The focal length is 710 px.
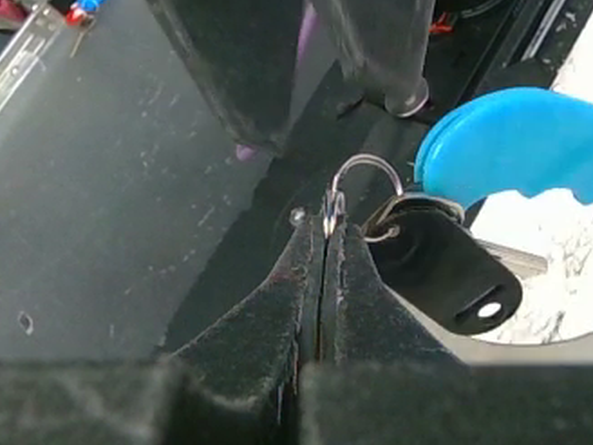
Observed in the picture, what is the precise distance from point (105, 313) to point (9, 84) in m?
0.354

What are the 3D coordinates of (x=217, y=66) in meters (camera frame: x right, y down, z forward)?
(-0.016, -0.033, 0.148)

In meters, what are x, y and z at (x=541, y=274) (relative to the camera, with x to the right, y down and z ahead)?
(0.119, 0.025, 0.340)

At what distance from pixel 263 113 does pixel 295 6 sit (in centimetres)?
2.8

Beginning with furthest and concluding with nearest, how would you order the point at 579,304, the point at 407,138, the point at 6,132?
the point at 6,132 → the point at 407,138 → the point at 579,304

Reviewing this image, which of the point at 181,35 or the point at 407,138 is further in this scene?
the point at 407,138

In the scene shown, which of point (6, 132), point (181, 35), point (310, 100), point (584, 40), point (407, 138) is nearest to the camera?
point (181, 35)

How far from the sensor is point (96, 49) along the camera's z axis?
679mm

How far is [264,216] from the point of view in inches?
18.16

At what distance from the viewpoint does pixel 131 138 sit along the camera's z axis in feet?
1.912

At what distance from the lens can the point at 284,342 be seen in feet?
0.289

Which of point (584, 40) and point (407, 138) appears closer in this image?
point (584, 40)

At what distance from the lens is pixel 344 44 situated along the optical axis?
114 millimetres

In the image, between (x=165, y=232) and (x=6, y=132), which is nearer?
(x=165, y=232)

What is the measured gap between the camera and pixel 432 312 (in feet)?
0.523

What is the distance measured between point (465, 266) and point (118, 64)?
0.551 meters

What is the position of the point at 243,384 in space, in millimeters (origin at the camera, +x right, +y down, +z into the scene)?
(-5, 16, 74)

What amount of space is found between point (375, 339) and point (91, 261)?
48.3 cm

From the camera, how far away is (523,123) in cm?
15.3

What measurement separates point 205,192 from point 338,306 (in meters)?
0.410

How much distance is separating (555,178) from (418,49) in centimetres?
6.9

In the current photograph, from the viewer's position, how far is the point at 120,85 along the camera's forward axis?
62.6 centimetres

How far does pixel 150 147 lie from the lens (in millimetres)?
562
